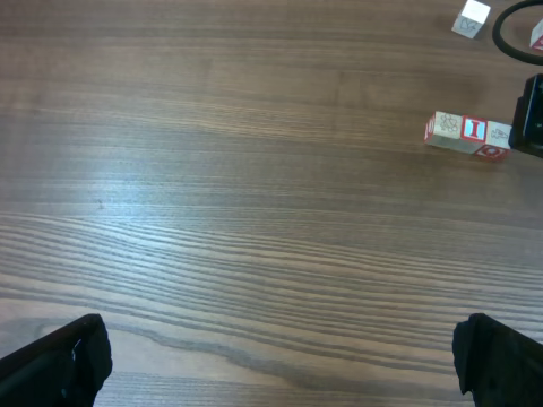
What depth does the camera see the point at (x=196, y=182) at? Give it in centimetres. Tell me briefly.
It's 42.4 centimeters away.
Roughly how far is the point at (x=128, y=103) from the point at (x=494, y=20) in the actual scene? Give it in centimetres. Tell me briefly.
That's roughly 49.3 centimeters.
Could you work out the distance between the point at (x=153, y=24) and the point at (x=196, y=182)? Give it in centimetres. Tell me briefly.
Around 23.0 centimeters.
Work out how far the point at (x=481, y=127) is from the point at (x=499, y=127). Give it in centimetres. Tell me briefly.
Approximately 2.1 centimeters.
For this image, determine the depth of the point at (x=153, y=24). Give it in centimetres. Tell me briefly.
Roughly 48.6 centimeters.
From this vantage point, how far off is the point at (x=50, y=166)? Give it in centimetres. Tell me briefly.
That's 43.4 centimeters.
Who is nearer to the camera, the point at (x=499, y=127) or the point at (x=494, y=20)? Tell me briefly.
The nearer one is the point at (x=499, y=127).
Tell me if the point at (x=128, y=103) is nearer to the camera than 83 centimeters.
Yes
